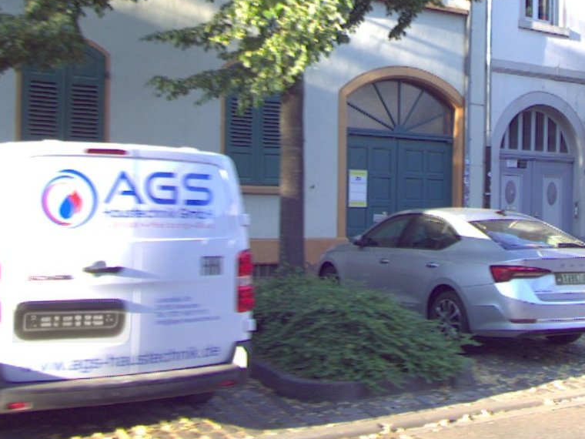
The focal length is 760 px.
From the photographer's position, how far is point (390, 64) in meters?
14.2

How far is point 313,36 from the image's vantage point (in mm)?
7156

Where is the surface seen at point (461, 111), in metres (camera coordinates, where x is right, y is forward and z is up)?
(3.40, 15.02, 2.09)

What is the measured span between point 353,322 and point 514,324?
1.67 m

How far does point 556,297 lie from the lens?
7.19m

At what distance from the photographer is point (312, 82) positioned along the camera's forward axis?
13.5 meters

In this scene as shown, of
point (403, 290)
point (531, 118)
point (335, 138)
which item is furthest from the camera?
point (531, 118)

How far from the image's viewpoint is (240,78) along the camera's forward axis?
28.6 feet

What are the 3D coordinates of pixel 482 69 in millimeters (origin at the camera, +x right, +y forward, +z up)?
(3885, 15251, 2943)

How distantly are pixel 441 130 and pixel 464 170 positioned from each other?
2.98 ft

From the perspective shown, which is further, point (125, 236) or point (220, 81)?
point (220, 81)

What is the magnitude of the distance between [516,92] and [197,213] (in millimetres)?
12258

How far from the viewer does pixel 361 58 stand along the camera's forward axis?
13.9m

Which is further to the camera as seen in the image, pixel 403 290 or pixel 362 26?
pixel 362 26

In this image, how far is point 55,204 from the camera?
457 centimetres

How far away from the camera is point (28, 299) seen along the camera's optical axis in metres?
4.49

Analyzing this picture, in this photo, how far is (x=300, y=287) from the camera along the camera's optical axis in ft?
23.7

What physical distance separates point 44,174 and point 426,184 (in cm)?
1133

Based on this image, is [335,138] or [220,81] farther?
[335,138]

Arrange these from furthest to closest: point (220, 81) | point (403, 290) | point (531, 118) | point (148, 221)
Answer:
point (531, 118) > point (220, 81) > point (403, 290) > point (148, 221)

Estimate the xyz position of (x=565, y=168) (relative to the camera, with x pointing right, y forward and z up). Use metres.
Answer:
(6.17, 16.79, 1.11)

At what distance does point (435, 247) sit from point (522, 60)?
8980mm

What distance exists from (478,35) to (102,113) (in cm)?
773
